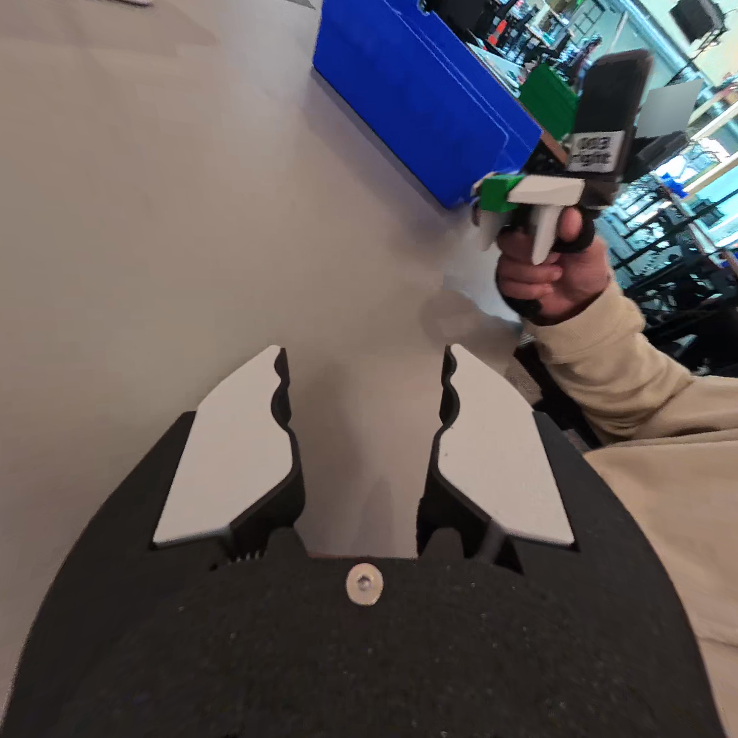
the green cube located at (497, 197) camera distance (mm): 213
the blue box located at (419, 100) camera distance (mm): 358
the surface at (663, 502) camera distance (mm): 275
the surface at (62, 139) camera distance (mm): 188
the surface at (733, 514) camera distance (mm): 240
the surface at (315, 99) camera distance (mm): 374
